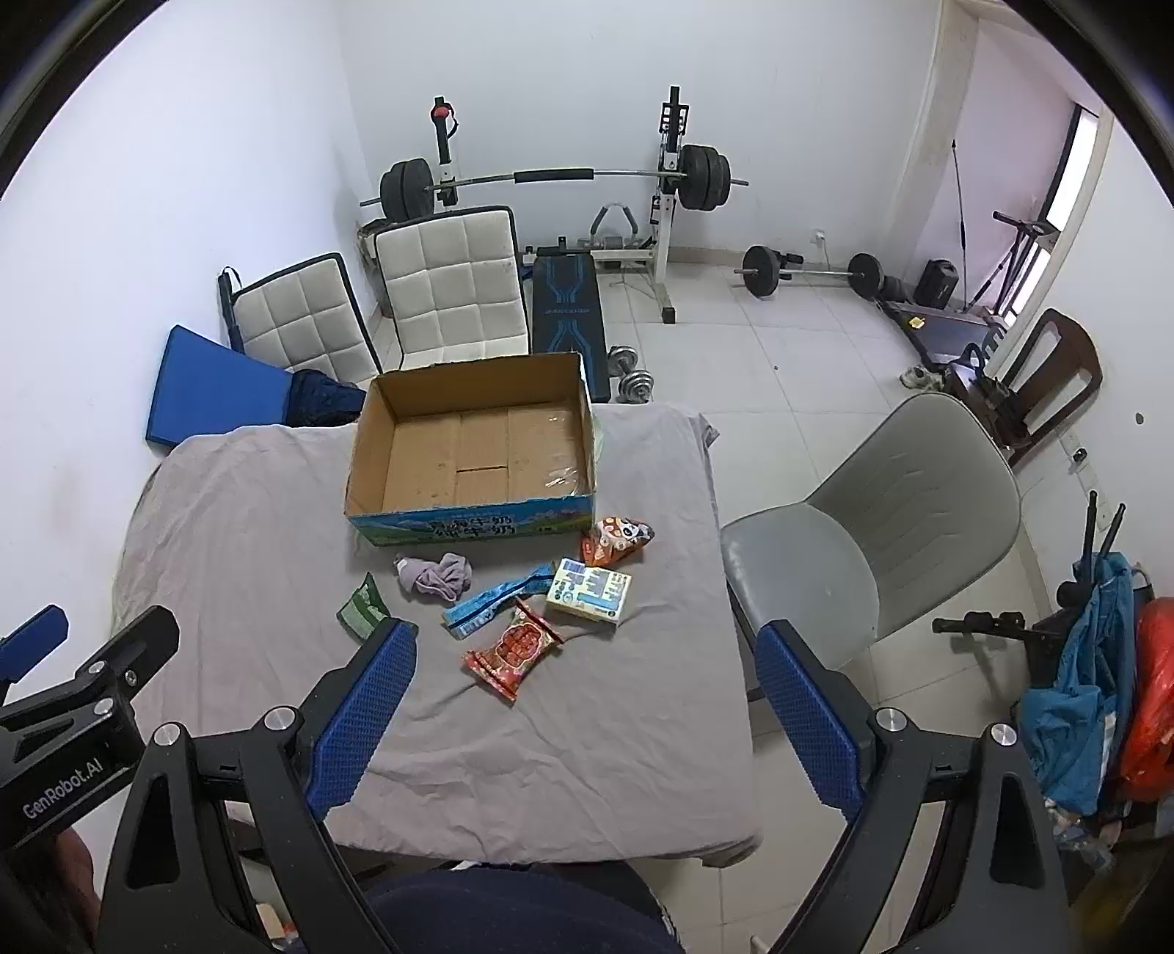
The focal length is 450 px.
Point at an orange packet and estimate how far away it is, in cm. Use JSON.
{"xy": [615, 540], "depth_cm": 61.0}
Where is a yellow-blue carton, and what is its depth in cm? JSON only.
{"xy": [589, 589], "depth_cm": 57.1}
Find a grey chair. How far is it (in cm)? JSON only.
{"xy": [881, 514], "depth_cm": 93.5}
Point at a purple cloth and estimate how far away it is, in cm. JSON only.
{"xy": [435, 573], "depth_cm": 56.2}
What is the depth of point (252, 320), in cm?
107.6
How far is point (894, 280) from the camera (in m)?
2.522
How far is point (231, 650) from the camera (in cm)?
51.1
